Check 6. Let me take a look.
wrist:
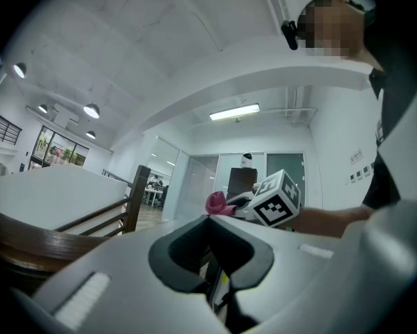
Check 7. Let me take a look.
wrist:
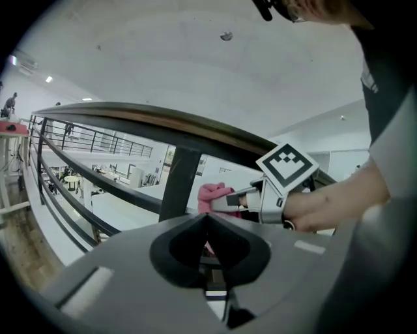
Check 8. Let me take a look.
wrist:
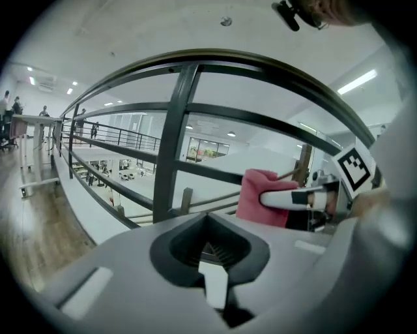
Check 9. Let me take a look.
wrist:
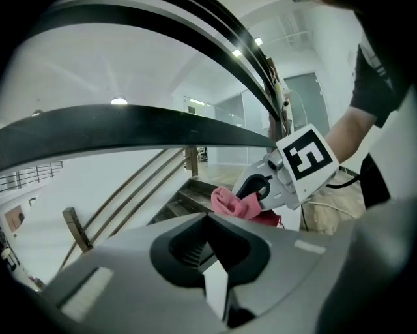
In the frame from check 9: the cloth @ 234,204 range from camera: 0.6 ft
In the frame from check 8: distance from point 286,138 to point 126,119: 27.5 ft
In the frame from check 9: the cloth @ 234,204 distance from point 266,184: 0.2 ft
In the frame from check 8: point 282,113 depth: 6.6 ft
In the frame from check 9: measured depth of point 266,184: 0.5 ft
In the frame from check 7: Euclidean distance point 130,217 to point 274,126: 12.1 ft
